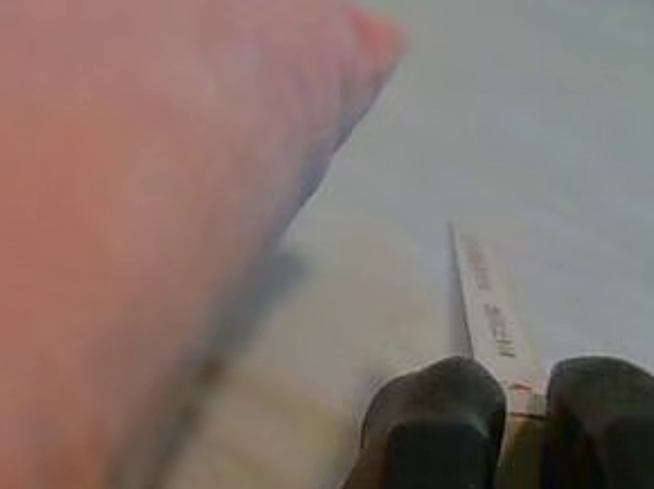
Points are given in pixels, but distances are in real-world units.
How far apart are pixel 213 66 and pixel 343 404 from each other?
0.481 feet

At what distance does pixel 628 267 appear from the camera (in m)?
0.480

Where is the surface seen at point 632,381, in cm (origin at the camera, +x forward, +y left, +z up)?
(8.6, -3.0, -1.3)

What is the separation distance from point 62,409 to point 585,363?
0.093 m

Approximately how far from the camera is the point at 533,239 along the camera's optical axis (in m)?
0.466

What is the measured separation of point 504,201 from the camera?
1.593 feet

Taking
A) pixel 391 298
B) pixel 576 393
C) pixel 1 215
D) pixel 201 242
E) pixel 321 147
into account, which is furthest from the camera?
pixel 391 298

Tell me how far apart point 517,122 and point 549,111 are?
41 mm

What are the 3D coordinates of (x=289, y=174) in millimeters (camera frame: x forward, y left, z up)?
(243, 9, 18)

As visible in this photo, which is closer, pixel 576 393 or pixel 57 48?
pixel 576 393

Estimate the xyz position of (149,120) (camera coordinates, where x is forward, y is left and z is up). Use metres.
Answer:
(0.198, 0.036, 0.025)

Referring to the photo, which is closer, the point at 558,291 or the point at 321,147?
the point at 321,147

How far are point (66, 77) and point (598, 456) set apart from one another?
0.494ft

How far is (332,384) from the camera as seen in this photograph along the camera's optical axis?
0.334m

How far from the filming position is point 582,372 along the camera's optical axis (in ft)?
0.302

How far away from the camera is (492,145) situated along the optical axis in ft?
1.738

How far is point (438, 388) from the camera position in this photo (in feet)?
0.279

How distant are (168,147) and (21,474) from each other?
7.8 cm

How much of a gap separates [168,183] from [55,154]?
0.93 inches

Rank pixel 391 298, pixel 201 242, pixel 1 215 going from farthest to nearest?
1. pixel 391 298
2. pixel 201 242
3. pixel 1 215

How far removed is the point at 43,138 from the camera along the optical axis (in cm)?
17.9

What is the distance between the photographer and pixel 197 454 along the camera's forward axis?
0.948 feet
